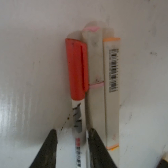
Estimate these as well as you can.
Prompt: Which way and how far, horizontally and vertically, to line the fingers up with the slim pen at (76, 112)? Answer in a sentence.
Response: Lining the jaws up with the slim pen at (76, 112) requires a translation of 0.1 inches to the right and 0.8 inches up.

